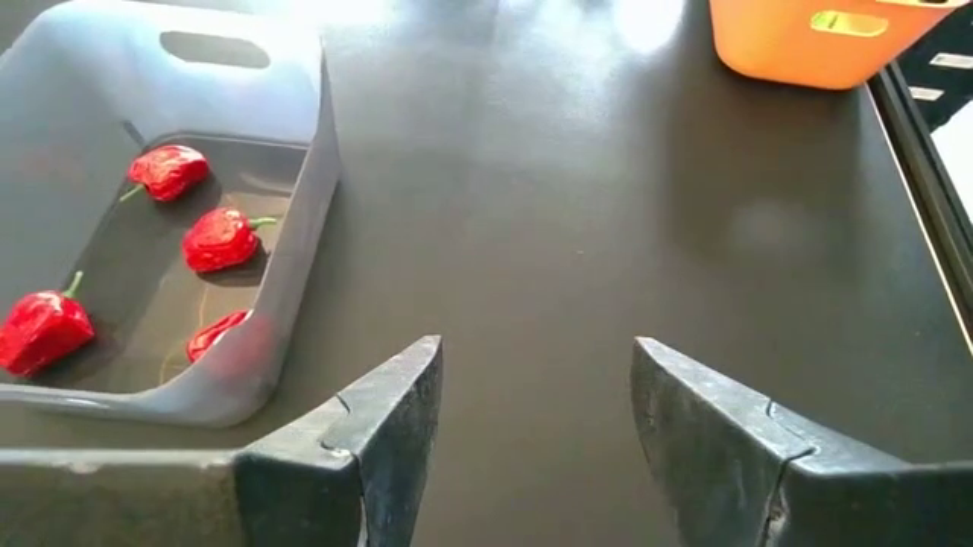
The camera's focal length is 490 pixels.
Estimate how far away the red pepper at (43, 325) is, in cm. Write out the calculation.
Actual span ≈ 3.1 cm
Opposite edges: (30, 295), (58, 357)
Span in pixels = √((58 − 30)² + (357 − 295)²) = 68 px
Depth = focal length × actual span ÷ span in pixels = 490 × 3.1 ÷ 68 = 22.3 cm
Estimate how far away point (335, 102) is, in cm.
33.6
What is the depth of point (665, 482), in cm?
8.8
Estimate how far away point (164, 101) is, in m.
0.287
